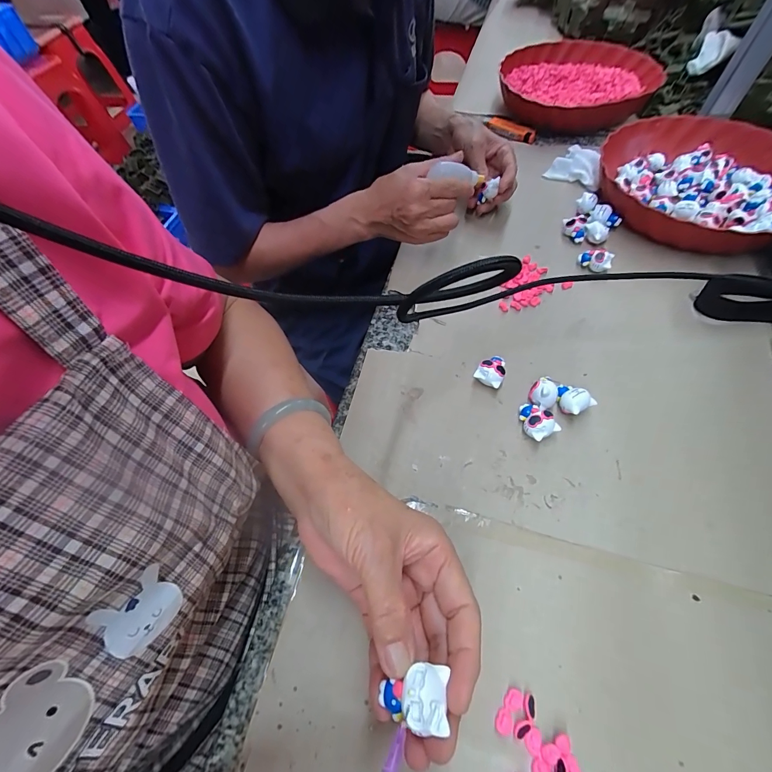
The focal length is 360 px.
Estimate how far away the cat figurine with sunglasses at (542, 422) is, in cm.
31.2
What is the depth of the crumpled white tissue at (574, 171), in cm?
49.5
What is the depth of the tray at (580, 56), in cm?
58.8
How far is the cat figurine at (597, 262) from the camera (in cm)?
40.4
